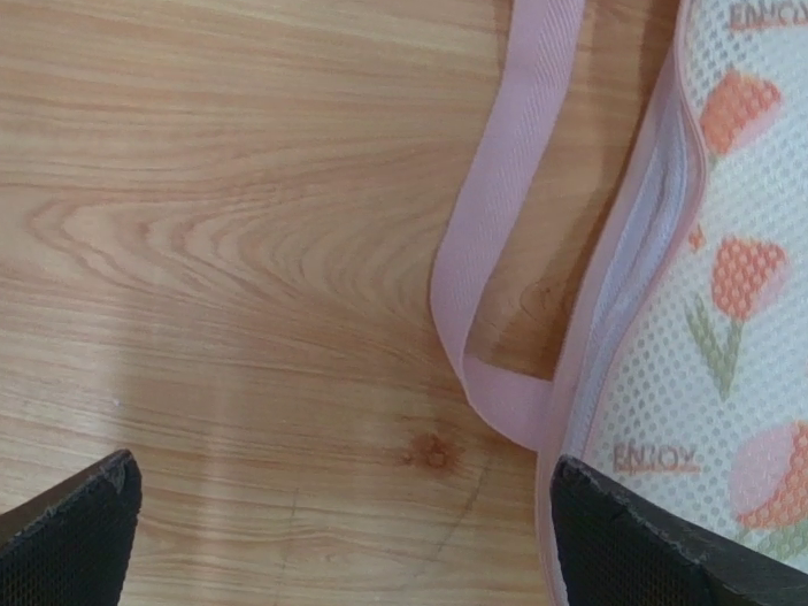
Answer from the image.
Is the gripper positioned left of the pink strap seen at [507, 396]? Yes.
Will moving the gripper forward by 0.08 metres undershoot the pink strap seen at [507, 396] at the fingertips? No.
